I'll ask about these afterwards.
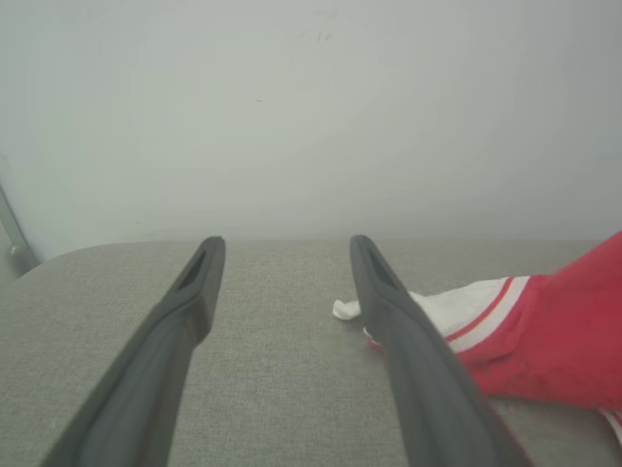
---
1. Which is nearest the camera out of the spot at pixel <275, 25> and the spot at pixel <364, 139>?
the spot at pixel <275, 25>
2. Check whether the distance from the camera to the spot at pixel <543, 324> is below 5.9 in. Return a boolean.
false
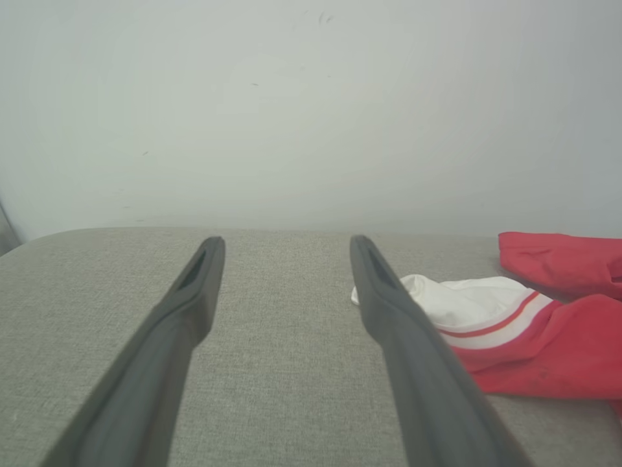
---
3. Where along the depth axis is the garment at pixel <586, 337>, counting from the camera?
8.1 in
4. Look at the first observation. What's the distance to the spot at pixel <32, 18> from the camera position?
18.1 in
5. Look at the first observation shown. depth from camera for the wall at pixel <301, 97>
20.4 in
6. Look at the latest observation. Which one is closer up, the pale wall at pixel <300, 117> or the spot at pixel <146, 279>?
the spot at pixel <146, 279>
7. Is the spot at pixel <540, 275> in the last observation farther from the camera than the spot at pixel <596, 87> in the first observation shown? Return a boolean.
false
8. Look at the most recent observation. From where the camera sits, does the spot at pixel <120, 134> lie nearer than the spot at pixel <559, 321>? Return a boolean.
false
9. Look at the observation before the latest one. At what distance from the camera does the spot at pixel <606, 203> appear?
23.6 in
